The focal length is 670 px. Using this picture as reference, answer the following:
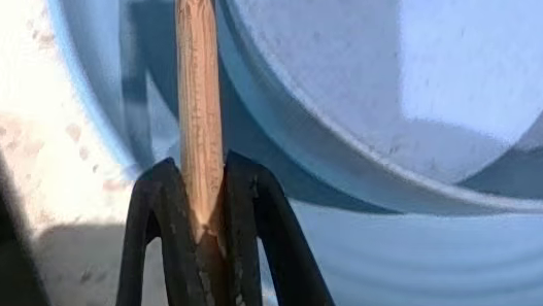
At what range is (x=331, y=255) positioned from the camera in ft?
0.526

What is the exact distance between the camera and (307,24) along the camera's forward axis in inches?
7.02

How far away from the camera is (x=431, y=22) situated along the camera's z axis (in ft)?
0.607

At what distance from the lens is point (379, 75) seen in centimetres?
17.9

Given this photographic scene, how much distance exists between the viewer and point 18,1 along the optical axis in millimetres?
168

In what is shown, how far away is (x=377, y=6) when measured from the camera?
183 millimetres

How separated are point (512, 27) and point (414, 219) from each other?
5.8 cm

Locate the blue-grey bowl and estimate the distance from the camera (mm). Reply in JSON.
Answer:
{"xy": [420, 8], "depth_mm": 185}

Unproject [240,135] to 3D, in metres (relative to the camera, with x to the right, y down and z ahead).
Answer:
(-0.008, -0.004, 0.168)

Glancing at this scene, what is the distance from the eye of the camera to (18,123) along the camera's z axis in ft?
0.530

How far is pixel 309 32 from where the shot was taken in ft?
0.584

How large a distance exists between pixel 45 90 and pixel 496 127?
0.114 m

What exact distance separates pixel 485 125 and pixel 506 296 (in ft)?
0.146

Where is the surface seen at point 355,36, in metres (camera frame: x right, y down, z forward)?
(0.020, -0.029, 0.180)

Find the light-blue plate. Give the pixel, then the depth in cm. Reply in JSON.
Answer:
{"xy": [524, 277], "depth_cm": 16.5}
